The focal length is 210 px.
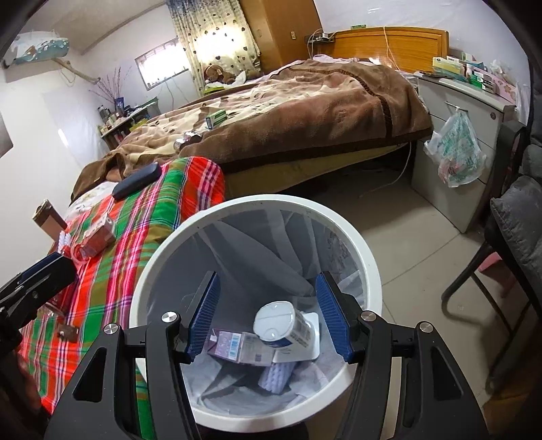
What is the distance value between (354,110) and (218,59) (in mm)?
2289

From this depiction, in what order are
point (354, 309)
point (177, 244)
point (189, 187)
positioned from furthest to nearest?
point (189, 187)
point (177, 244)
point (354, 309)

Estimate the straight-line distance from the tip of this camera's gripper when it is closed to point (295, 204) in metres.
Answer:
0.118

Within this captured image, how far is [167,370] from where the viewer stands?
1.84 inches

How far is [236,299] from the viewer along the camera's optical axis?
0.932 feet

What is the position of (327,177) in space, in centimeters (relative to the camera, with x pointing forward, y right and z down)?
(103.2, 32.0, -24.4)

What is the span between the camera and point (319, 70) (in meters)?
1.041

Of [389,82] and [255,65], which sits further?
[255,65]

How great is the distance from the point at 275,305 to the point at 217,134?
59.3 cm

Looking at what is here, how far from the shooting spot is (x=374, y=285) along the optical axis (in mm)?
138

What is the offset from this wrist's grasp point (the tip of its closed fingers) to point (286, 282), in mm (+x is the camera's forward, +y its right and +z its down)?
(178, 30, 50)

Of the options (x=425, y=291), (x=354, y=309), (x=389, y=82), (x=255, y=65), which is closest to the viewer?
(x=354, y=309)

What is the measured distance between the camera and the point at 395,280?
0.590m

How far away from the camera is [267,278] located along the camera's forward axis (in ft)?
0.996

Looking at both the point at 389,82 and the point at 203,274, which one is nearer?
the point at 203,274

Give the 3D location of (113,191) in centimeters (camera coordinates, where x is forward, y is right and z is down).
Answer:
(40.8, -37.1, -8.1)

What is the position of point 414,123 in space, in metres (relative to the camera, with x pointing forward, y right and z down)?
(0.567, 0.563, -0.383)

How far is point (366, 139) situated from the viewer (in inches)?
24.61

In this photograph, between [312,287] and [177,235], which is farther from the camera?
[312,287]

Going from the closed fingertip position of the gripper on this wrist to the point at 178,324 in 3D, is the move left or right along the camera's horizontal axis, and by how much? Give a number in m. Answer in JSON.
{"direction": "left", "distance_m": 0.036}

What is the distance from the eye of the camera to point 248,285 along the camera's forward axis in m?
0.294

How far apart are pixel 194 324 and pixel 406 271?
74.8 centimetres

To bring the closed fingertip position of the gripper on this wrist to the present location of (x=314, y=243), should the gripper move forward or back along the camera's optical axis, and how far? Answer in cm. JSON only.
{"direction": "forward", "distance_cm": 10.9}

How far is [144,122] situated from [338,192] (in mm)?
2197

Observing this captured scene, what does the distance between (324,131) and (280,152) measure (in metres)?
0.163

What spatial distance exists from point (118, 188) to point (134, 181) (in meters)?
0.057

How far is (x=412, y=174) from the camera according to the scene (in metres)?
0.823
